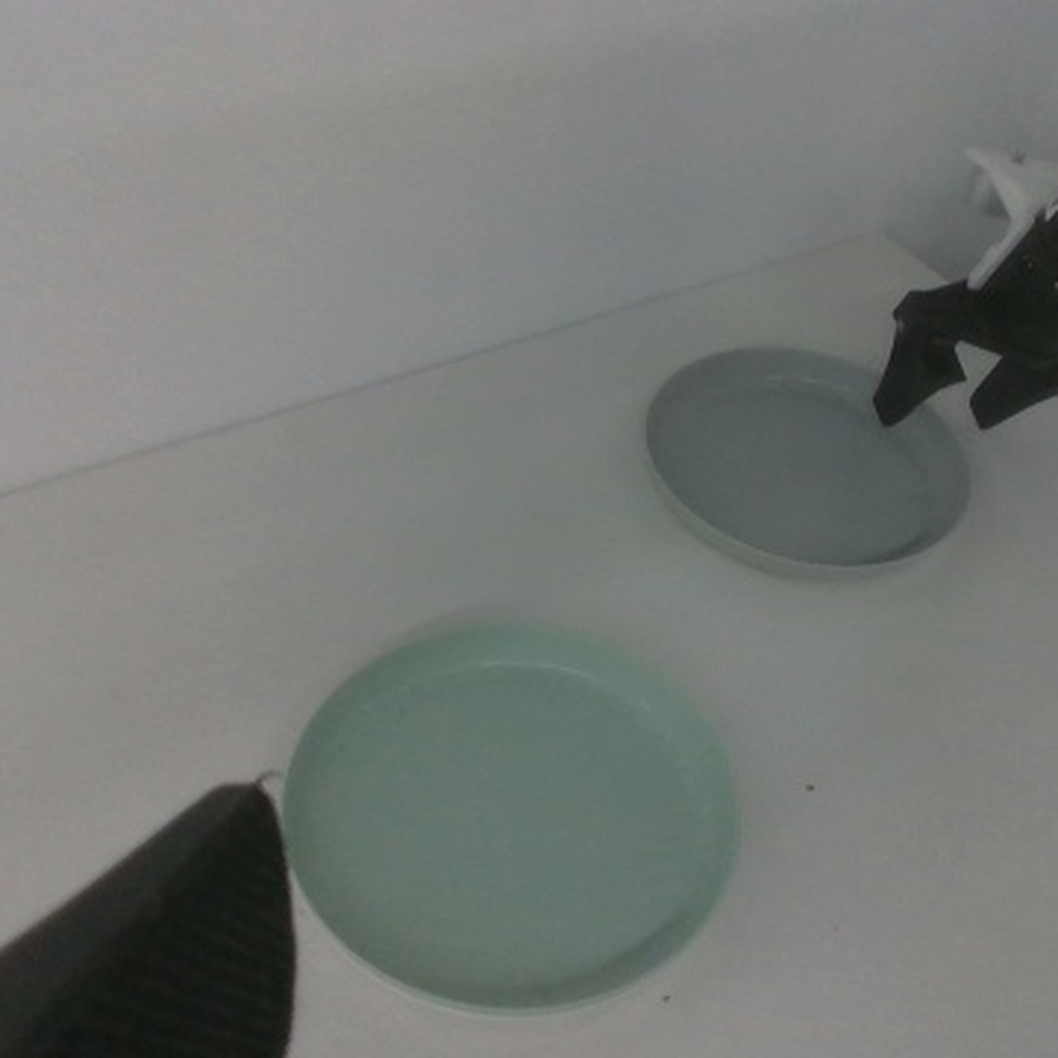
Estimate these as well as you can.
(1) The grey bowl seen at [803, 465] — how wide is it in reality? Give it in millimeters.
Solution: 178 mm
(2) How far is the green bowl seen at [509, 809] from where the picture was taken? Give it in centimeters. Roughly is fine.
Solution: 56 cm
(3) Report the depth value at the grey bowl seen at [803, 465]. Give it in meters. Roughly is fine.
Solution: 0.74 m
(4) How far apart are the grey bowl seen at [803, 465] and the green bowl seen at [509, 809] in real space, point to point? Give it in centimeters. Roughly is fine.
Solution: 27 cm
